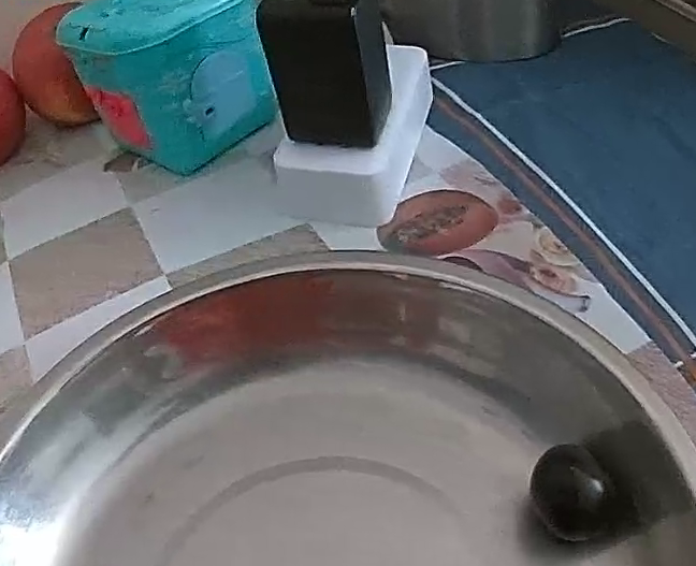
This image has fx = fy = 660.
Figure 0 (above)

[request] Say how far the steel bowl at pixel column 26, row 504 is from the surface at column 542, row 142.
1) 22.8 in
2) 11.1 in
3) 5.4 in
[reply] 2
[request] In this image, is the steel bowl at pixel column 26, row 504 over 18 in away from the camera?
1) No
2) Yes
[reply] 1
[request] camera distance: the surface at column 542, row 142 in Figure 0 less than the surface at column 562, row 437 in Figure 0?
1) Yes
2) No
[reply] 2
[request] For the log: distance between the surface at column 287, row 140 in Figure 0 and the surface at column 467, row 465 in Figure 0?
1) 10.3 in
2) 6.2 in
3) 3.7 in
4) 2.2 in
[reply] 2
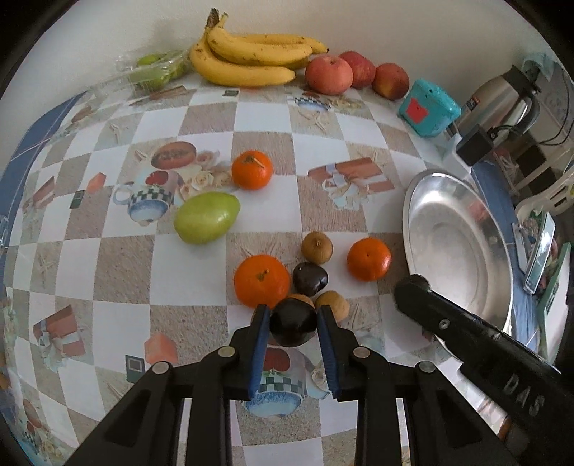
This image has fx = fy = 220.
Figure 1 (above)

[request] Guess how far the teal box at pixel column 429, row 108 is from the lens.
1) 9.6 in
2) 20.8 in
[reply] 1
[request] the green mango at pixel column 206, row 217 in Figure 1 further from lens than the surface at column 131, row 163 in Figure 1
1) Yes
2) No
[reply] 2
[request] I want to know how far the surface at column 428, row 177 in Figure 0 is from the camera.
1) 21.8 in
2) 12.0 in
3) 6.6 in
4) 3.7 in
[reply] 2
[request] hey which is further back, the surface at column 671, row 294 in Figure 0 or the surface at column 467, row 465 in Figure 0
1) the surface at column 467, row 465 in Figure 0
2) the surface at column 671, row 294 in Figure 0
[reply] 2
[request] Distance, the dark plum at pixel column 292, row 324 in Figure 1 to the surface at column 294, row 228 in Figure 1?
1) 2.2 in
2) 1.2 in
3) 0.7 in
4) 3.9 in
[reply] 4
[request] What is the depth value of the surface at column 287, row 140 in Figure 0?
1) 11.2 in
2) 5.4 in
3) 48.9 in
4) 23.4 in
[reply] 1
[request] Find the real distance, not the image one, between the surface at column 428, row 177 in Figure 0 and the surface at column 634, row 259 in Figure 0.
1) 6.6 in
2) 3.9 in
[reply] 2
